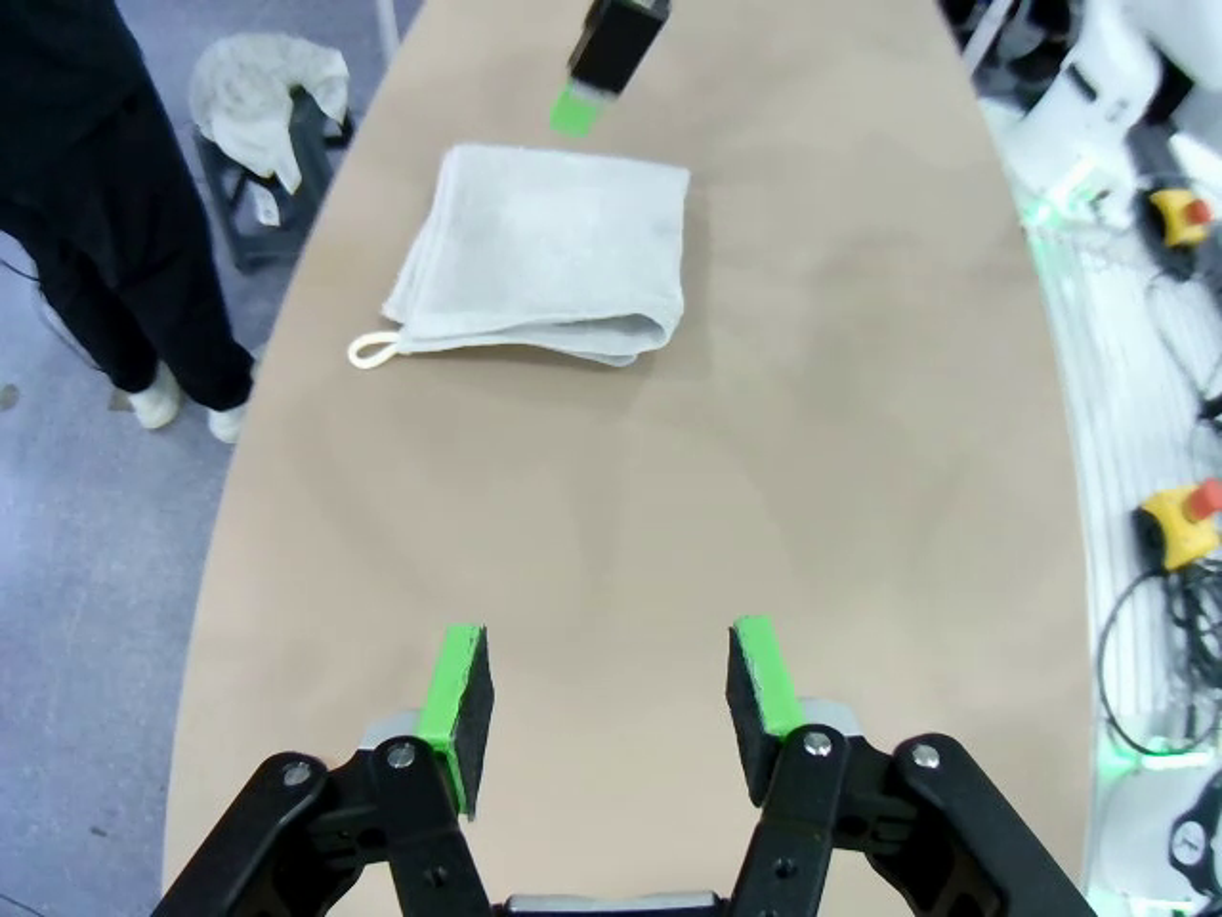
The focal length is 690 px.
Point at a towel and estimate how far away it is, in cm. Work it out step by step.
Location: (548, 249)
Edge pixels: (407, 256), (680, 256)
Size in pixels = 680 - 407 = 273 px
Physical size: about 19.6 cm
Distance from the camera = focal length * physical size / size in pixels = 690 * 19.6 / 273 = 49.5 cm
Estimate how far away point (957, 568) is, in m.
0.415
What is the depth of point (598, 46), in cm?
27.1
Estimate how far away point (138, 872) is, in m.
1.003
